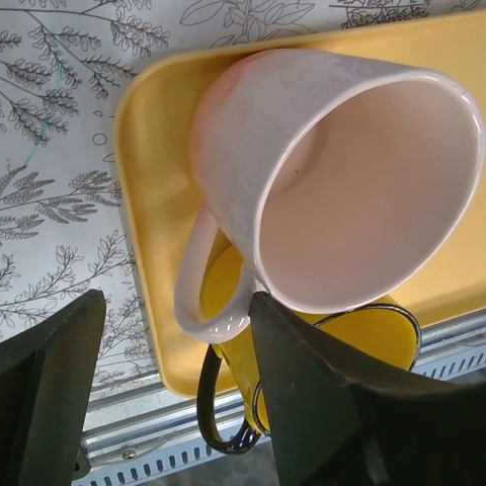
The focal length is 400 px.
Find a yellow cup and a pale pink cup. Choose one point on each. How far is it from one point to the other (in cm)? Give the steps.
Yellow cup: at (382, 333), depth ~ 18.2 cm
Pale pink cup: at (337, 164), depth ~ 18.3 cm
Gap across the image ~ 8.2 cm
Depth gap = 18.3 - 18.2 = 0.1 cm
Distance = sqrt(gap across the image**2 + depth gap**2) = sqrt(8.2**2 + 0.1**2) = 8.2 cm
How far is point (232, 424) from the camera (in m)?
0.33
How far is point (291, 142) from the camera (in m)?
0.11
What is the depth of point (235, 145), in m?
0.13
